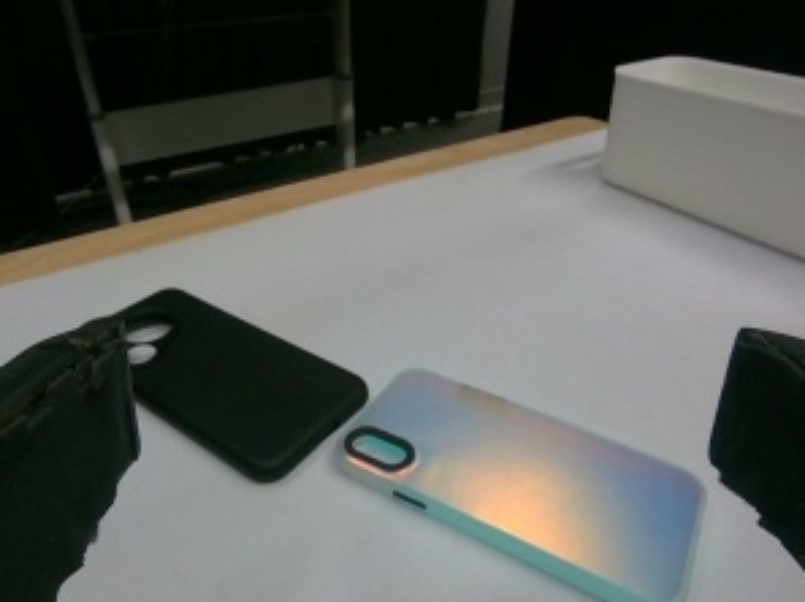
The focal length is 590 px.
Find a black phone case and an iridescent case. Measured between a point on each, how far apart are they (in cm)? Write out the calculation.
Black phone case: pixel (239, 386), depth ≈ 29.8 cm
Iridescent case: pixel (586, 508), depth ≈ 23.5 cm
Offset across the image ≈ 15.9 cm
Depth offset = 29.8 - 23.5 = 6.3 cm
Distance = √(offset across the image² + depth offset²) = √(15.9² + 6.3²) = 17.1 cm
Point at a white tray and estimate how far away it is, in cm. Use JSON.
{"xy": [798, 158], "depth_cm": 38.6}
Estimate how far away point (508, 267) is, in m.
0.410
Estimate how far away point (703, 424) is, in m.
0.284
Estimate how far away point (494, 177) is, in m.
0.549
